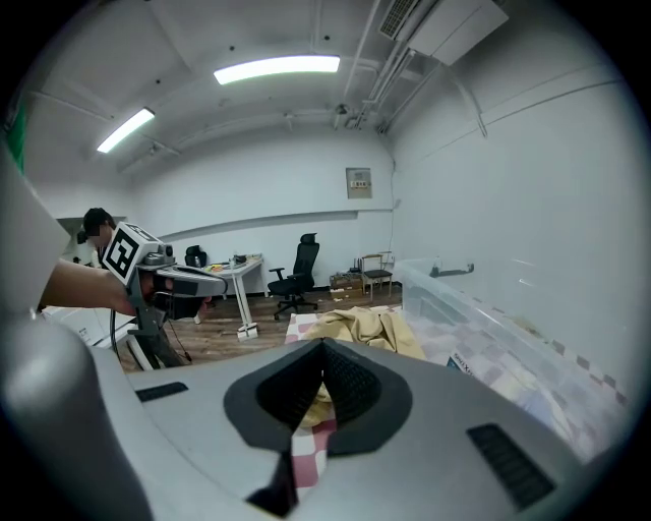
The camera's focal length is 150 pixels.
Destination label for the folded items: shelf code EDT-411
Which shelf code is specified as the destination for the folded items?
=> EDT-411
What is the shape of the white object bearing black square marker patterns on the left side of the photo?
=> A cube
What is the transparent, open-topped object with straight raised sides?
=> A clear plastic bin
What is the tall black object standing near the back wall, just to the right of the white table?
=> It is a black office chair.
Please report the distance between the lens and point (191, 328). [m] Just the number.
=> 1.73
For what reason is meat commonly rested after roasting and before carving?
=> Resting allows the meat to retain more of its juices when it is carved.
